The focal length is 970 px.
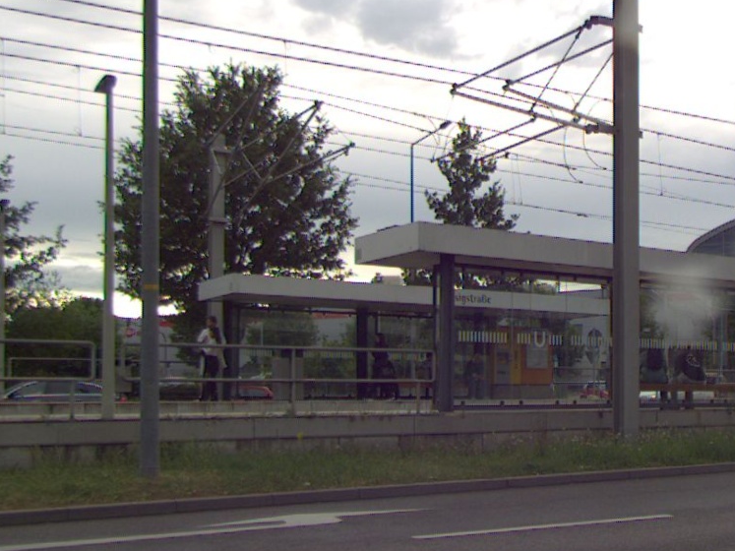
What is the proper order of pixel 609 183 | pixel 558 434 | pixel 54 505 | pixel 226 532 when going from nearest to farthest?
pixel 226 532
pixel 54 505
pixel 558 434
pixel 609 183

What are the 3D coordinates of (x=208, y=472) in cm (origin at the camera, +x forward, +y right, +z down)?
(1063, -168, 204)

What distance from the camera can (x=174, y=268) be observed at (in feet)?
119

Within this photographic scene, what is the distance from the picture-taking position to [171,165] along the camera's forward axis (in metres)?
35.8

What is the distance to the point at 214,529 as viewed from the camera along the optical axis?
8557 millimetres

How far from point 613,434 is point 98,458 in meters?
7.50

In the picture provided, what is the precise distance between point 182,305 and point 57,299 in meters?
5.46

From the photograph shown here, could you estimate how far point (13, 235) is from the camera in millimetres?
34075

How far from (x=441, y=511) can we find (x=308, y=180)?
90.1 ft

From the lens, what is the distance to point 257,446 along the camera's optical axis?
1265cm

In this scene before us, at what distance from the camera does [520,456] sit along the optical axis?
482 inches

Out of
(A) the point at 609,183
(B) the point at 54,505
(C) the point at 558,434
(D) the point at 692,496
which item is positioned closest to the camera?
(B) the point at 54,505

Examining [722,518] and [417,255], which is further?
[417,255]

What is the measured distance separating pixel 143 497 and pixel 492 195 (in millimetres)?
34463

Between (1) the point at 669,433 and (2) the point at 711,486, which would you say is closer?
(2) the point at 711,486

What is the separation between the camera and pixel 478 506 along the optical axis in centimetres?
964

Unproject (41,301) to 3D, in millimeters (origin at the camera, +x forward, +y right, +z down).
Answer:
(42206, -13144, 1150)

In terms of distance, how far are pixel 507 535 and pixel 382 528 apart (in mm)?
1093

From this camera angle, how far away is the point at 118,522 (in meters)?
8.79

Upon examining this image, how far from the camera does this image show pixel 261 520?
28.9ft

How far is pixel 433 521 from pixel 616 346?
752 cm

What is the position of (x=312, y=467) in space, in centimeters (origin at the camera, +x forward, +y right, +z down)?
(1110, -61, 210)
